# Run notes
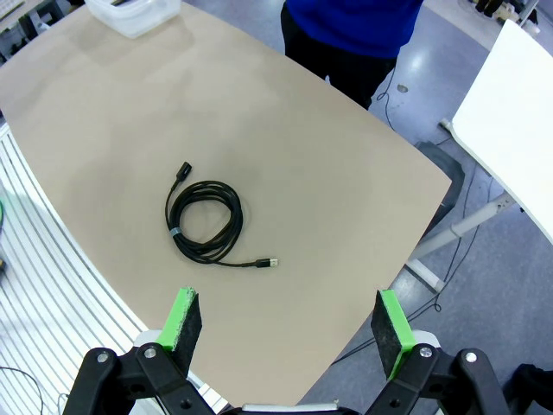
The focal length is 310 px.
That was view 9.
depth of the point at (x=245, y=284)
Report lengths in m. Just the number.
0.49
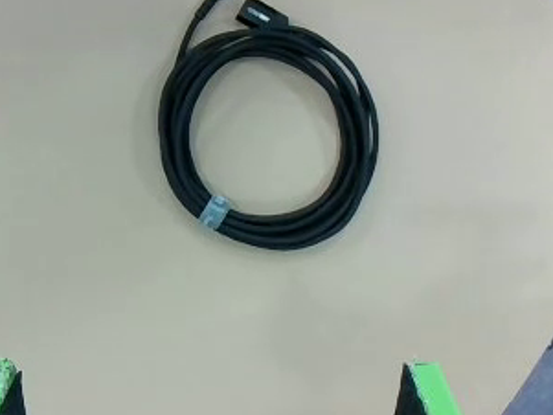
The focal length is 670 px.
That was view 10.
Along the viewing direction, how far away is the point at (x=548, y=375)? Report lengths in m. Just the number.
1.42
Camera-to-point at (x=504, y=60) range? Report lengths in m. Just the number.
0.46
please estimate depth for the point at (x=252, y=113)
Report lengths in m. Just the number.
0.41
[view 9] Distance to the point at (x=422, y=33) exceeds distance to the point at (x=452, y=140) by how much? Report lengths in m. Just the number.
0.42
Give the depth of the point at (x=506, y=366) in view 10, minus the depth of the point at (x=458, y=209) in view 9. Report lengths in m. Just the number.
-1.19
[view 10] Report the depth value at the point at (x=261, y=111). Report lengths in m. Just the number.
0.41
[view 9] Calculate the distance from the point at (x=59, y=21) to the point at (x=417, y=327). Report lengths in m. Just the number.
1.93
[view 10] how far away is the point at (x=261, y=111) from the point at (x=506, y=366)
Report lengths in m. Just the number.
0.23
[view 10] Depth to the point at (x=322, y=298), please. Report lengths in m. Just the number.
0.40
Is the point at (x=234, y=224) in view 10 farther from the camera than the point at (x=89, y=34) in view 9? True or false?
false
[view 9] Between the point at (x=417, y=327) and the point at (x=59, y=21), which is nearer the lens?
point at (x=59, y=21)
